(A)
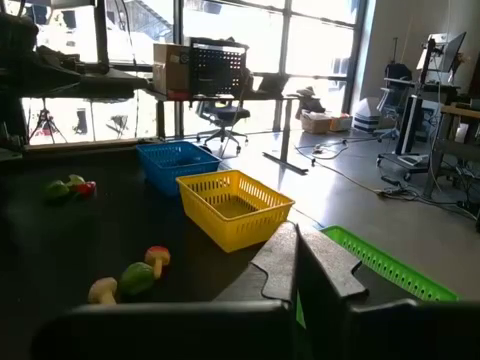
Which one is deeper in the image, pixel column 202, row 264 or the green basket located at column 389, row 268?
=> Pixel column 202, row 264.
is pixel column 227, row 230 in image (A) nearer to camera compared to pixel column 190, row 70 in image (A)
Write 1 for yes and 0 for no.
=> 1
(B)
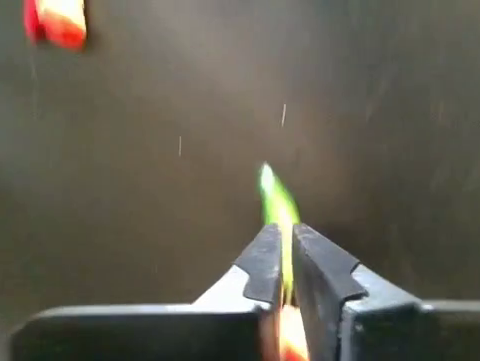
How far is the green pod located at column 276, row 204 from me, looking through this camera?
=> 15.7 cm.
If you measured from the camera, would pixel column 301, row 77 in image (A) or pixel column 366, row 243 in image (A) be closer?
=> Pixel column 366, row 243 in image (A).
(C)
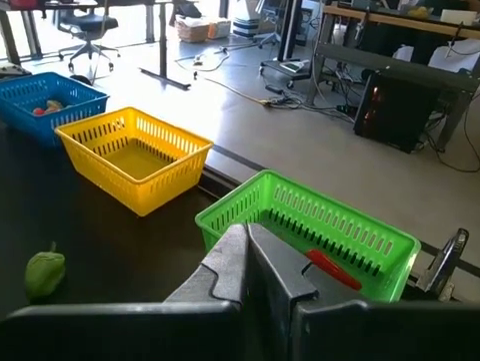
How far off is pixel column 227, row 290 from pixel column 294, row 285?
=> 1.4 cm.
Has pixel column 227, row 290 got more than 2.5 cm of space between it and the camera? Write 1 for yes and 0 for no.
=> 1
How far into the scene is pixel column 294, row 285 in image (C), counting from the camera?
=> 6.5 cm.
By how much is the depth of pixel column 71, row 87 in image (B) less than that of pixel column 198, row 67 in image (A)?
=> 239.2 cm.
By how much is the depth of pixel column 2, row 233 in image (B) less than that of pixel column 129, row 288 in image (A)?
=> 11.4 cm.
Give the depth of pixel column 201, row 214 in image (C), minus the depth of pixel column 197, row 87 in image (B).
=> 9.1 cm.
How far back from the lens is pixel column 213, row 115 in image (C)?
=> 271.0 cm.
